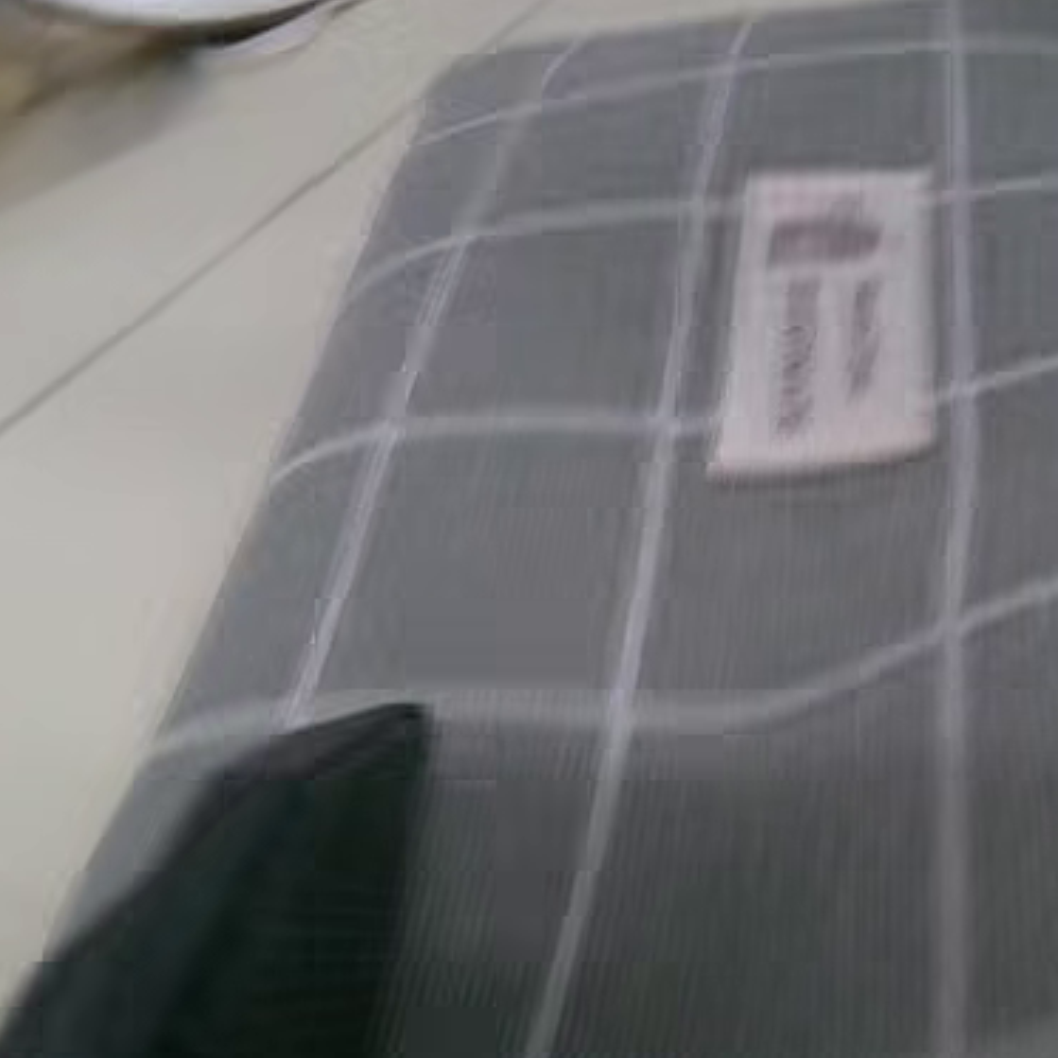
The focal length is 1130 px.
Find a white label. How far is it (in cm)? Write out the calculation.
Location: (826, 390)
Edge pixels: (733, 324), (926, 324)
Span in the image = 926 - 733 = 193 px
Physical span ~ 2.2 cm
Depth = focal length * physical span / span in the image = 1130 * 2.2 / 193 = 12.9 cm
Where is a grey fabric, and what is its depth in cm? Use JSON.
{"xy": [909, 872], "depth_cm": 8.4}
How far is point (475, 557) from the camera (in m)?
0.12
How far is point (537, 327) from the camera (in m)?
0.14
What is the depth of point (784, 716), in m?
0.10
